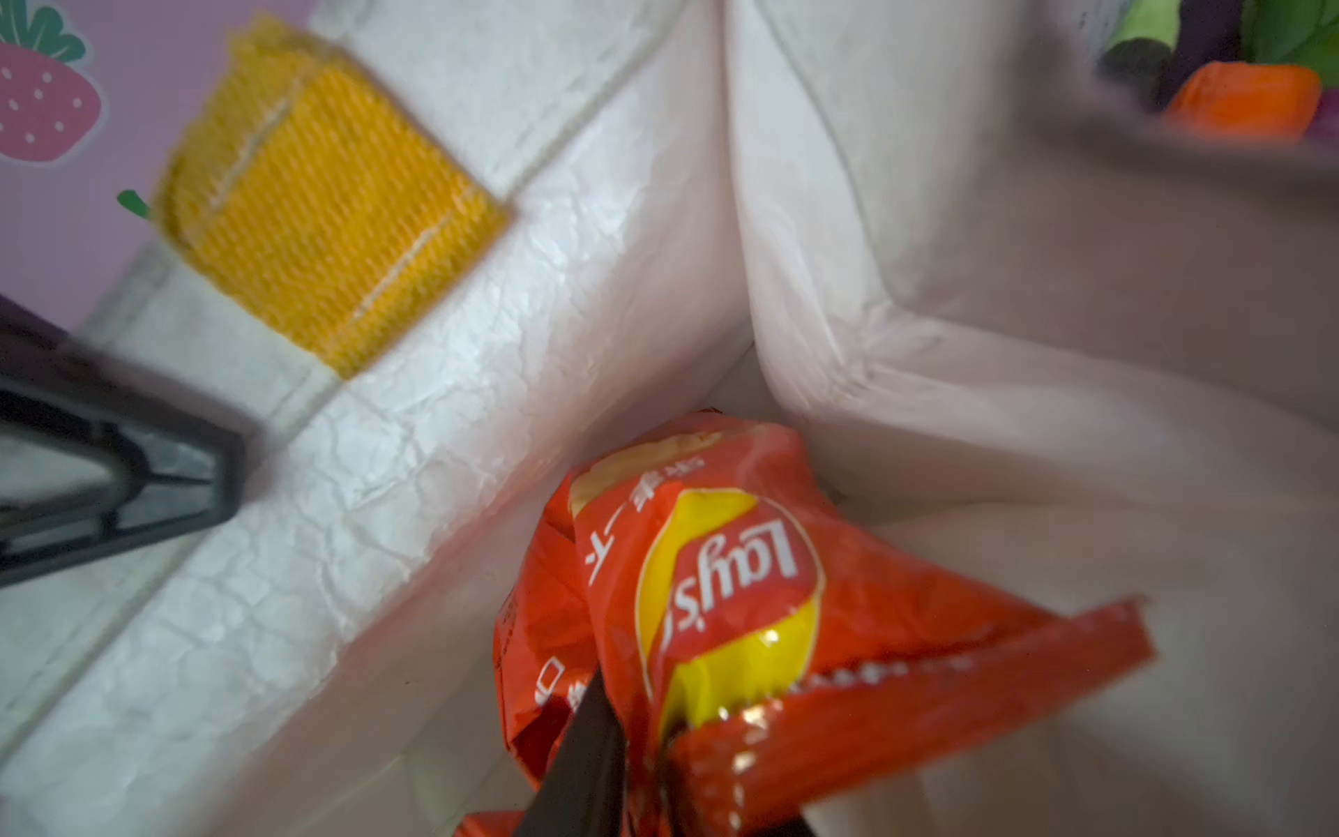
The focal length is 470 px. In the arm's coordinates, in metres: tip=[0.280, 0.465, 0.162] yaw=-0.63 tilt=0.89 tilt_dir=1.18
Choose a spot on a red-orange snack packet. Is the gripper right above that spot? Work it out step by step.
Red-orange snack packet: at (802, 660)
Spot straight below the gripper: (656, 674)
Offset right in the image ≈ 0.029 m
Offset up in the image ≈ 0.005 m
Image right, in the arm's axes = (cos(yaw), sin(yaw)) = (cos(-0.63), sin(-0.63)) = (0.808, -0.589)
Image up, in the arm's axes = (-sin(yaw), cos(yaw)) = (0.589, 0.808)
Move = offset right × image right + offset up × image up = 0.029 × (0.808, -0.589) + 0.005 × (0.589, 0.808) = (0.026, -0.013) m
Target = tip + move = (0.280, 0.465) + (0.026, -0.013) = (0.306, 0.452) m
Length of the move = √(0.026² + (-0.013)²) = 0.029 m
Lined up (within 0.02 m)? 0.029 ≥ 0.02, so no
